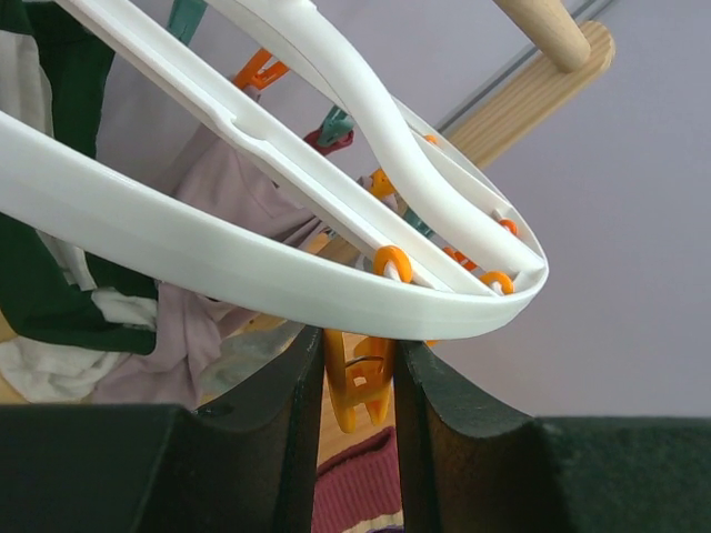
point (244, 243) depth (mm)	82
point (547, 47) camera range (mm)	330
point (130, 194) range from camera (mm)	74
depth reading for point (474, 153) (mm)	414
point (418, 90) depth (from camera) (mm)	675
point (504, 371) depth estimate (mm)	772
